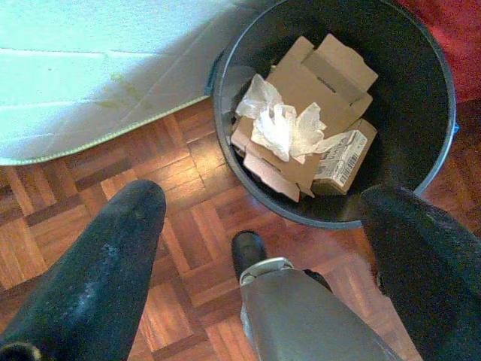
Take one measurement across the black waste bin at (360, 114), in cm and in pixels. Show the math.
Physical span ≈ 28.4 cm
Endpoints: (215, 114), (455, 114)
Span in pixels = 455 − 215 = 240 px
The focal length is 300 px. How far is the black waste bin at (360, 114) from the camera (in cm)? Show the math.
Distance from the camera = focal length × physical span ÷ span in pixels = 300 × 28.4 ÷ 240 = 35.5 cm
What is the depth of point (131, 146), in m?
0.62
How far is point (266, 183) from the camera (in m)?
0.42
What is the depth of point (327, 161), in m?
0.50
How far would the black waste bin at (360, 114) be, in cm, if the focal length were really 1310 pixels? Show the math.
Distance from the camera = focal length × physical span ÷ span in pixels = 1310 × 28.4 ÷ 240 = 155.0 cm
